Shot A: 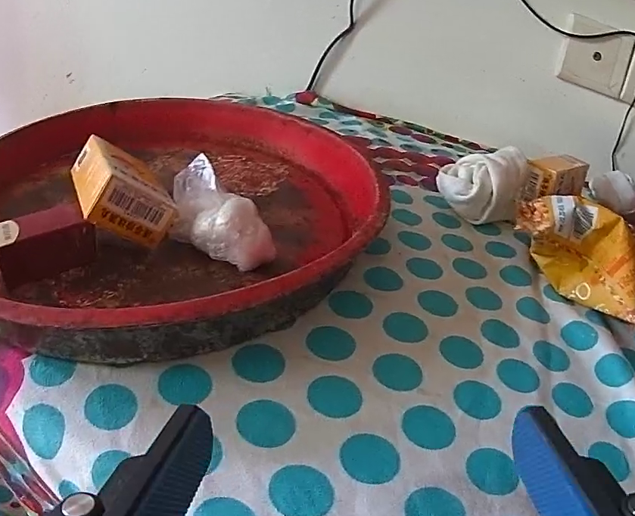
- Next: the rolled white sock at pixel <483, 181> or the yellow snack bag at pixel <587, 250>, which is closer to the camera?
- the yellow snack bag
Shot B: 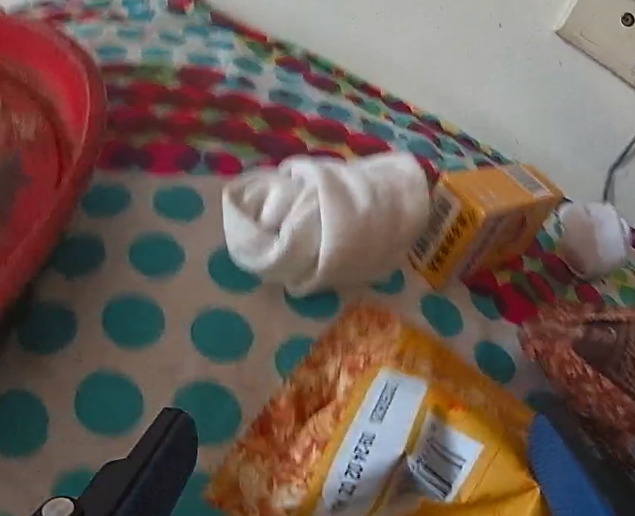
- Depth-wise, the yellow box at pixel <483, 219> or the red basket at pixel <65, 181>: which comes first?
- the red basket
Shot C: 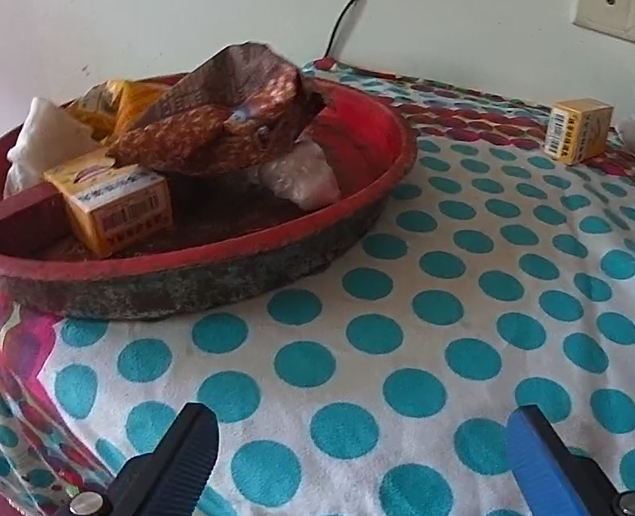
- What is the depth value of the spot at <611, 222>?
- 27.4 cm
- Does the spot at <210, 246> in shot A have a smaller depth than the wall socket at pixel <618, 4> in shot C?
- yes
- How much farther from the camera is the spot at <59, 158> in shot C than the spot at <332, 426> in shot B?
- 16.7 cm
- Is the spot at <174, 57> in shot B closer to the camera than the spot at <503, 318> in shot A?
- no
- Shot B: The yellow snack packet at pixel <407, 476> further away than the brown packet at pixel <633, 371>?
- no
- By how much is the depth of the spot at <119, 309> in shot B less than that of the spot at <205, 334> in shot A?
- 3.2 cm
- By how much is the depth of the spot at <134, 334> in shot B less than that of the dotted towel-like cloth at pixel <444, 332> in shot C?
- 3.6 cm
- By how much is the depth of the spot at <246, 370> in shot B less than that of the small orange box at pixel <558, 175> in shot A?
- 19.3 cm
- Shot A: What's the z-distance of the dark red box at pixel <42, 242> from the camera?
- 22.7 cm
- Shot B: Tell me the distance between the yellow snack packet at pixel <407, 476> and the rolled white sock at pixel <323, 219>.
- 9.2 cm
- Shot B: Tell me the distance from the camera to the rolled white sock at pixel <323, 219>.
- 16.5 cm
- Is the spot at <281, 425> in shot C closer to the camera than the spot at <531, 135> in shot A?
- yes
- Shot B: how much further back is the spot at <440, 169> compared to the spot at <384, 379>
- 19.7 cm
